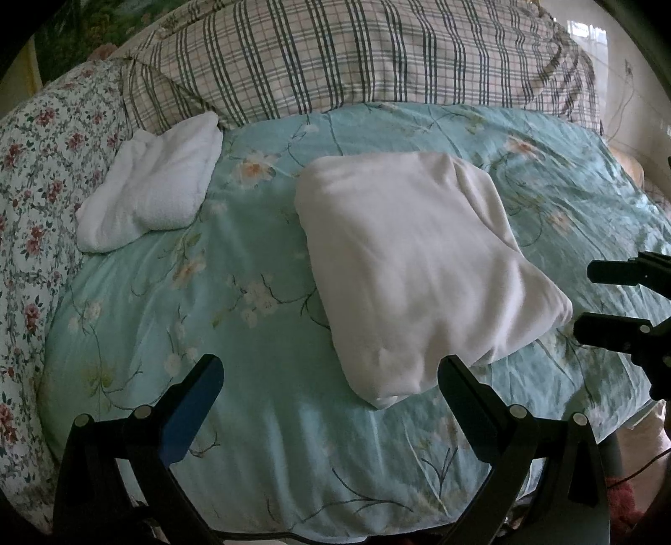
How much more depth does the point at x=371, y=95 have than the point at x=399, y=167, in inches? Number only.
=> 7.2
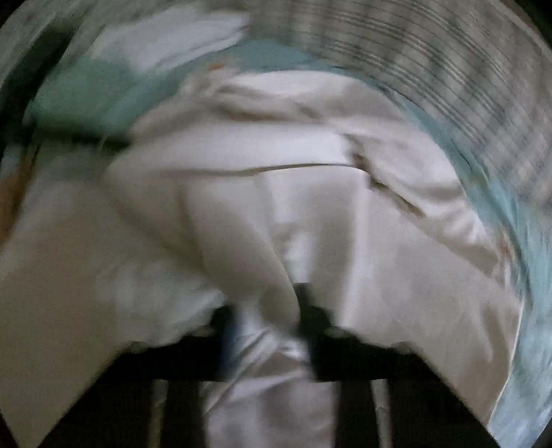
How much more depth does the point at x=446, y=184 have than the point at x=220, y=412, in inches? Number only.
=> 4.5
